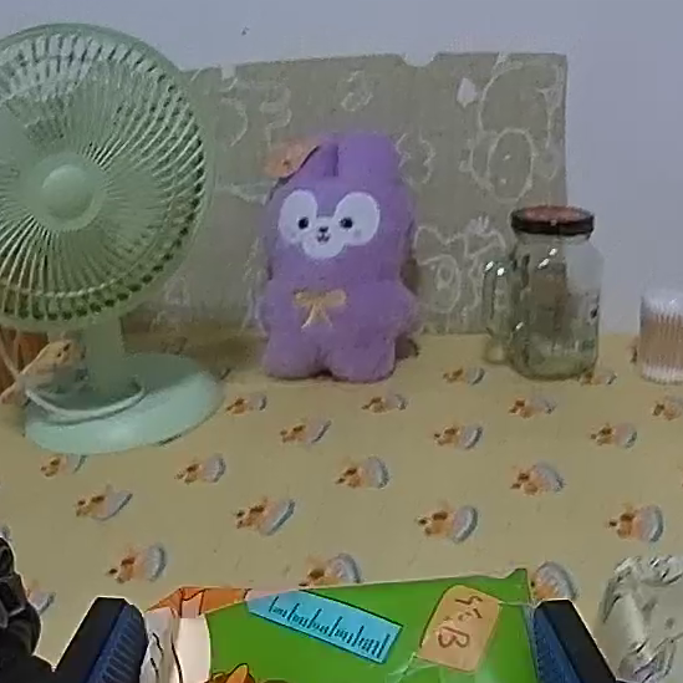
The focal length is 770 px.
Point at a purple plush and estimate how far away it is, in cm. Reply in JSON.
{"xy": [341, 307], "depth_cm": 64.3}
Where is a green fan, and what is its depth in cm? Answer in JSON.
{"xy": [59, 161], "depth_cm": 44.8}
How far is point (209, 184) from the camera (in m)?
0.525
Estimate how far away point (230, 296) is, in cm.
77.2
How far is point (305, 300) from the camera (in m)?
0.650
